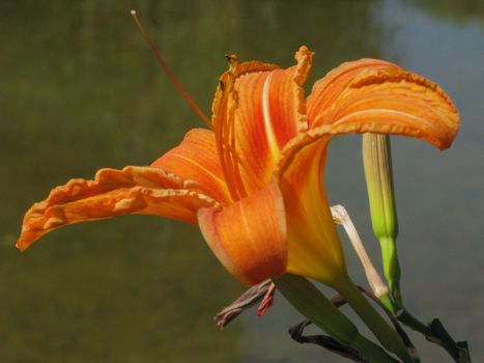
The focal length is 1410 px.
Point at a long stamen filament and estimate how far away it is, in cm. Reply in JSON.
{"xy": [169, 72], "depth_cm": 38.2}
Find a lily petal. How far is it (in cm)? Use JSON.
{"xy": [114, 199], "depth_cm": 36.2}
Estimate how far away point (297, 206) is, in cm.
36.3
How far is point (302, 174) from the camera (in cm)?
36.2
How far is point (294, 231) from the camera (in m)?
0.362
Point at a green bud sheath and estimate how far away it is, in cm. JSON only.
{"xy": [381, 204], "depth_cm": 44.2}
